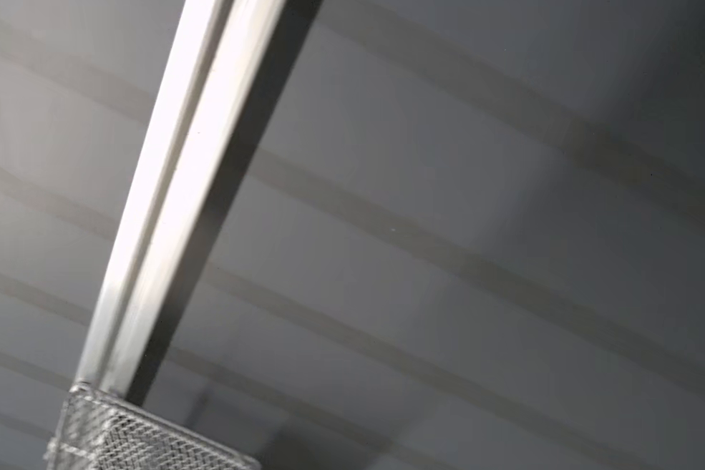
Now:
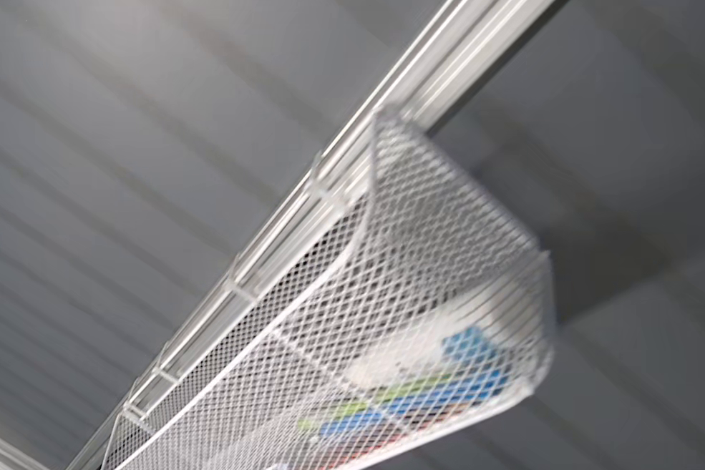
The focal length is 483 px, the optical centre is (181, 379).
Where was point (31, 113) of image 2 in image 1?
out of view
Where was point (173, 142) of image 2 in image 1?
out of view
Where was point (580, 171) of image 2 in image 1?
[278, 387]
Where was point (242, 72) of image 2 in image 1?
out of view
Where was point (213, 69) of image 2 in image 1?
out of view
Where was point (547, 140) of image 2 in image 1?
[240, 370]
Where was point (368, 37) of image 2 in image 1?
[63, 322]
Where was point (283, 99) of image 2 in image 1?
[21, 369]
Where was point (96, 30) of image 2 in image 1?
out of view
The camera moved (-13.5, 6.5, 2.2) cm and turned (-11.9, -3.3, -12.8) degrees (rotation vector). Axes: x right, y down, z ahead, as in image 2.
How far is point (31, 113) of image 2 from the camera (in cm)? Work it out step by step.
Match in image 1: out of view, so can't triangulate
Estimated depth ~ 35.7 cm
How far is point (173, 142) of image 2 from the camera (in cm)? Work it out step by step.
Match in image 1: out of view, so can't triangulate
Estimated depth ~ 33.2 cm
